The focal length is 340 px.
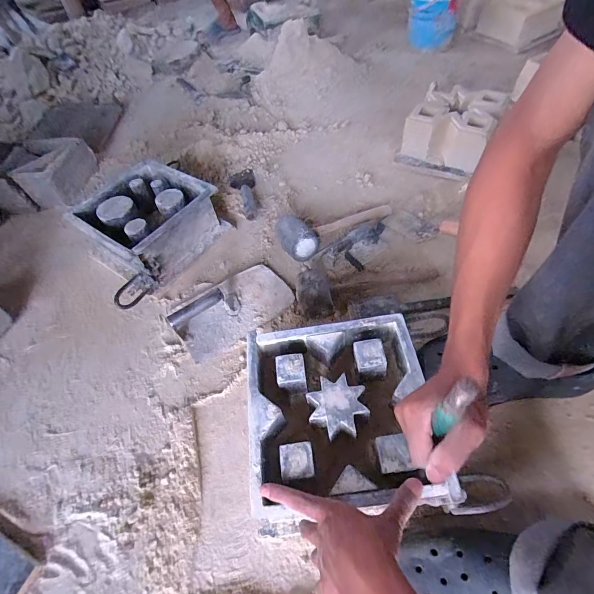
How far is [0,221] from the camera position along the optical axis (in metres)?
0.88

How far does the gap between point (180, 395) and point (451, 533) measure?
0.45 m

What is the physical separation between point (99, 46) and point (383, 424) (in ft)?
5.95

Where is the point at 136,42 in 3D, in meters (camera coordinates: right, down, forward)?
(-0.692, -1.098, 1.458)

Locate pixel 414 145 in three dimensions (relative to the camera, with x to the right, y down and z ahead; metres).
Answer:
(0.310, -0.399, 0.887)

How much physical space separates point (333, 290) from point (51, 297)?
0.62m

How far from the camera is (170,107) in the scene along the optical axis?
4.503ft

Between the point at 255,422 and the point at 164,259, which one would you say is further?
the point at 164,259

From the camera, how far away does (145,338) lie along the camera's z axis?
666mm

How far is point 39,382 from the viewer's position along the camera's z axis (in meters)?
0.63

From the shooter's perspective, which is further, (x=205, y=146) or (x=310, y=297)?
(x=205, y=146)

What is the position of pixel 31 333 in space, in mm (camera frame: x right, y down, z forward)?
(-546, 74, 695)

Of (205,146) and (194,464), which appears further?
(205,146)

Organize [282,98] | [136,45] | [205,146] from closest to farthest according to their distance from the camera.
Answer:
[205,146] < [282,98] < [136,45]

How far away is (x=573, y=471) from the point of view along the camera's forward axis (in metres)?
0.46

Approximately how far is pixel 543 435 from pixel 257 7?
5.623 ft

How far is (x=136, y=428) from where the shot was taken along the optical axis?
566mm

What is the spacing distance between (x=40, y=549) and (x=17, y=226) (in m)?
0.76

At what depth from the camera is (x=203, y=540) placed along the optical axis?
469mm

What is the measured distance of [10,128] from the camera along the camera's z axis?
122.2 centimetres

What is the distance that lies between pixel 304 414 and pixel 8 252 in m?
0.83

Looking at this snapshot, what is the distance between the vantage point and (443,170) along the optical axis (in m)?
0.89

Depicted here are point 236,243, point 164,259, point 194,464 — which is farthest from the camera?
point 236,243
